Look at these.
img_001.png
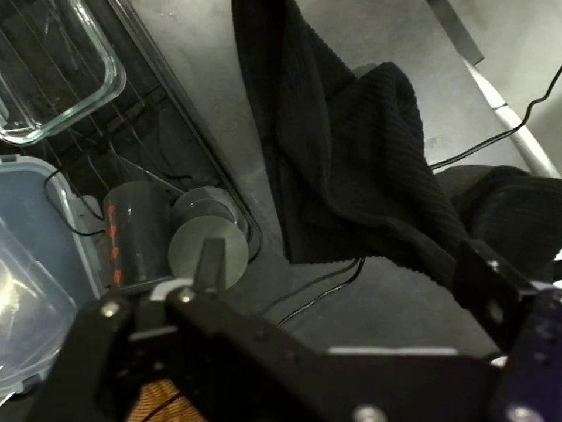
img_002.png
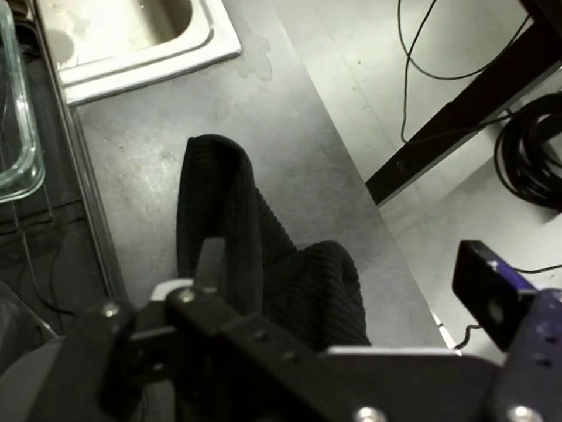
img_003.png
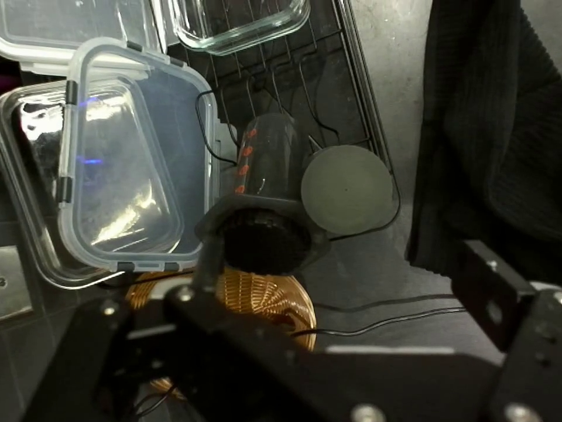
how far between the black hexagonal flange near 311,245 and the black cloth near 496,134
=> About 19.4 centimeters
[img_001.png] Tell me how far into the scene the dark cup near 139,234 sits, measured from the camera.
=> About 37.4 centimeters
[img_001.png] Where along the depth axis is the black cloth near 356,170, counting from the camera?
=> About 43.1 centimeters
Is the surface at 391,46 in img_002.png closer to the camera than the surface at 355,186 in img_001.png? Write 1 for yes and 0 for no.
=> 0
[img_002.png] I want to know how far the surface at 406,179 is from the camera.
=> About 97.4 centimeters
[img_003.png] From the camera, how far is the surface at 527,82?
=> About 40.3 centimeters
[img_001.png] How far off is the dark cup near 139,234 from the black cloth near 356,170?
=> About 21.7 centimeters
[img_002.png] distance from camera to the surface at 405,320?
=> About 43.3 centimeters
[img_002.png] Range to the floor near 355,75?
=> About 160.6 centimeters
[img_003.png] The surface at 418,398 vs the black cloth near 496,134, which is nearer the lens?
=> The surface at 418,398
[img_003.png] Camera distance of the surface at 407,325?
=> About 46.1 centimeters
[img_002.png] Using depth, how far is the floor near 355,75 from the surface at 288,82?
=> About 119.8 centimeters
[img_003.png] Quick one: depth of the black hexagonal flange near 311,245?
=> About 33.7 centimeters
